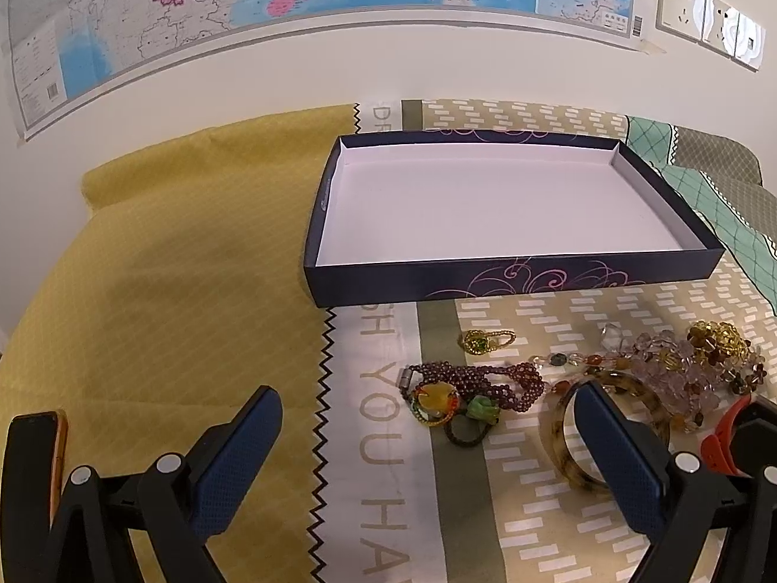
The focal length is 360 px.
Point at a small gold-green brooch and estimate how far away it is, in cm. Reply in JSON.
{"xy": [484, 341], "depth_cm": 18.9}
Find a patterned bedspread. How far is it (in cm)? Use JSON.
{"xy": [472, 557], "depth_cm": 11.1}
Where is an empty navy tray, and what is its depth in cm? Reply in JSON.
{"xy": [513, 284], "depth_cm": 20.6}
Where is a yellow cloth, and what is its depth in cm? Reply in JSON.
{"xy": [160, 322], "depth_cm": 19.3}
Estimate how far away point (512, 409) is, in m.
0.160
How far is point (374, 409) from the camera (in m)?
0.161
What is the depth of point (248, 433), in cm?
8.4
